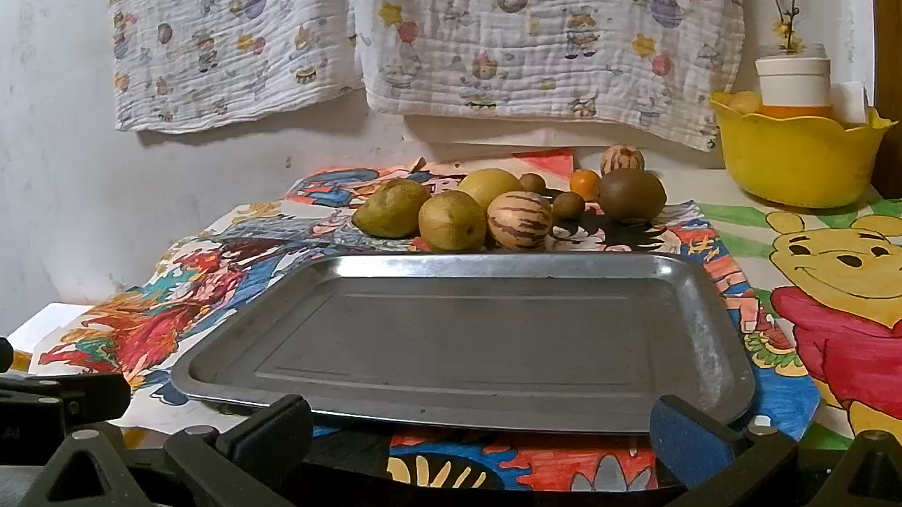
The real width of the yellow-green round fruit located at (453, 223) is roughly 52 mm.
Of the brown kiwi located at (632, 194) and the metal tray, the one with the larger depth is the brown kiwi.
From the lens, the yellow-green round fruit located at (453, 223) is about 393 mm away.
